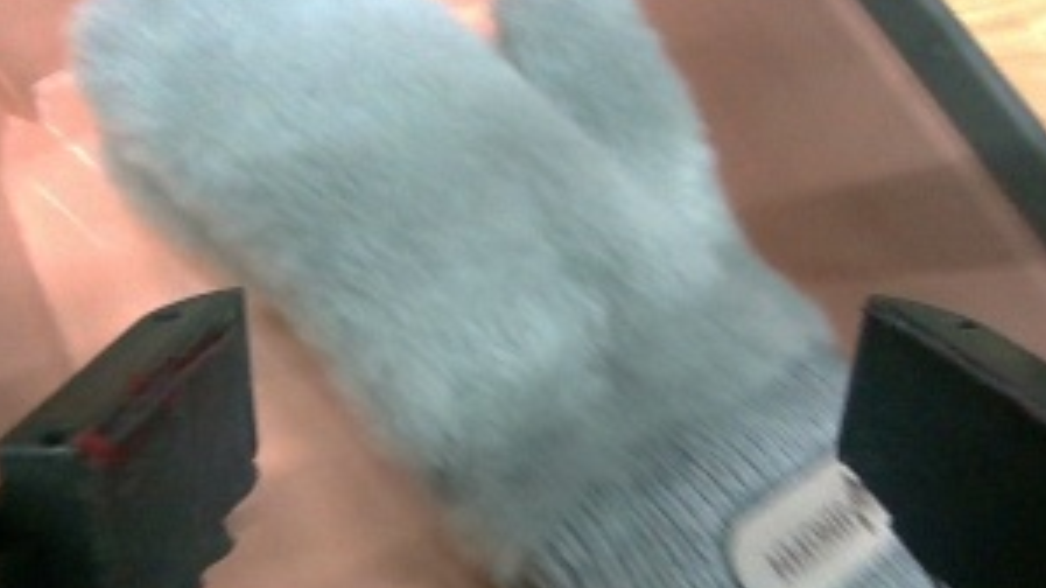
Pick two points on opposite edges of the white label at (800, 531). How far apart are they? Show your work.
Actual size ≈ 1.8 cm
Edges: (773, 497), (841, 582)
Size in the image = √((841 − 773)² + (582 − 497)²) = 109 px
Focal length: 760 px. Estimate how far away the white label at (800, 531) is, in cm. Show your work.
Depth = focal length × actual size / size in the image = 760 × 1.8 / 109 = 12.6 cm
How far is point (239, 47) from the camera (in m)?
0.152
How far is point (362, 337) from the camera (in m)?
0.138
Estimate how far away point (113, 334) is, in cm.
18.3
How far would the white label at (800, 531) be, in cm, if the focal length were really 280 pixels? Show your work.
Depth = focal length × actual size / size in the image = 280 × 1.8 / 109 = 4.6 cm
